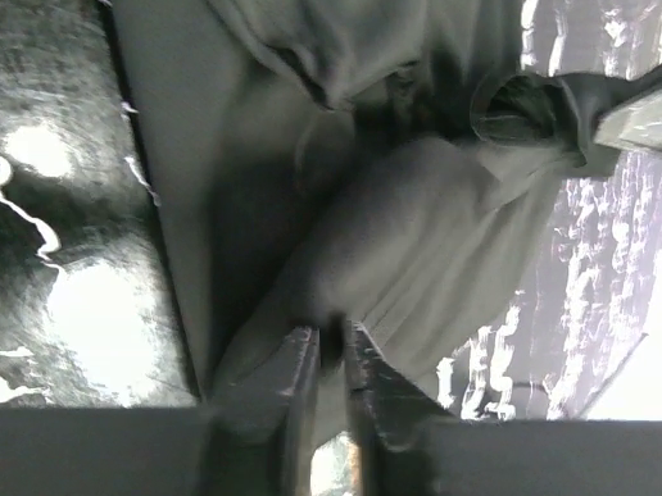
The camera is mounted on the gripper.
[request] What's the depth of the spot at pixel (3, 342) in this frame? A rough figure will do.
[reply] 0.15 metres
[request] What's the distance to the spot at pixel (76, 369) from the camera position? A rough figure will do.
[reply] 0.17 metres
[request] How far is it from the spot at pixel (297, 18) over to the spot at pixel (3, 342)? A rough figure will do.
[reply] 0.14 metres
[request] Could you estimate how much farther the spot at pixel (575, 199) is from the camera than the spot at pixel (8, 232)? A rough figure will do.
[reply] 0.26 metres
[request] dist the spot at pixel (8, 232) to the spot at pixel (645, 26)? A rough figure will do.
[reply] 0.48 metres
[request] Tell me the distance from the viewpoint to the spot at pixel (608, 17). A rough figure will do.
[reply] 0.36 metres
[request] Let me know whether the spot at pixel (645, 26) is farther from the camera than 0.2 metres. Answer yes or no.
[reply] Yes
